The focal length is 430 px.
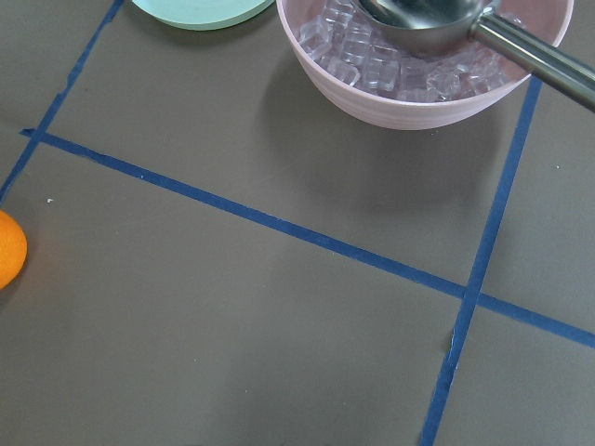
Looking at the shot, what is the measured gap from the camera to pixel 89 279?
1.163ft

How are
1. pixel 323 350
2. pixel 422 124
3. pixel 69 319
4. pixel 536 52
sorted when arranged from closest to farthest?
pixel 536 52 < pixel 422 124 < pixel 323 350 < pixel 69 319

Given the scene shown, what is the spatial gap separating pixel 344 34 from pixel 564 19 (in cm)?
15.1

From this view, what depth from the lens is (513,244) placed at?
33.6 cm

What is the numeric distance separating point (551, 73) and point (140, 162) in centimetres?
31.7

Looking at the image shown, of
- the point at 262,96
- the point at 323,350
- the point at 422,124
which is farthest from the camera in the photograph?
the point at 262,96

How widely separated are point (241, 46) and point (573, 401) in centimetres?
39.7

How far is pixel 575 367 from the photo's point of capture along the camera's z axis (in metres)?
0.310

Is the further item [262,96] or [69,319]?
[262,96]

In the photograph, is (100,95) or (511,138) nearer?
(511,138)

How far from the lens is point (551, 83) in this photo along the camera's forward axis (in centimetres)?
25.3

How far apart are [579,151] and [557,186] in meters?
0.037

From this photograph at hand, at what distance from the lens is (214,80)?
396 millimetres

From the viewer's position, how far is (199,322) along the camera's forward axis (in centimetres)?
33.9

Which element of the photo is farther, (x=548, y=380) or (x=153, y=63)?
(x=153, y=63)

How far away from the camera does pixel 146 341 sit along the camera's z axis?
1.108ft

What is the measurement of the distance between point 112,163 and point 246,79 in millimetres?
142

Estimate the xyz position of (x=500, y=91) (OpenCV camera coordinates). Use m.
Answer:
(0.127, -0.082, 0.271)

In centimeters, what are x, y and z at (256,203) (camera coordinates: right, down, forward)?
(-3.6, -1.6, 36.1)

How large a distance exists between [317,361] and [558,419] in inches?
6.85

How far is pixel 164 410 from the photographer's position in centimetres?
32.3

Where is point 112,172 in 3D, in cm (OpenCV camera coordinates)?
(-16.5, -4.3, 37.9)

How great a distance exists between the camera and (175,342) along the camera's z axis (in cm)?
33.6
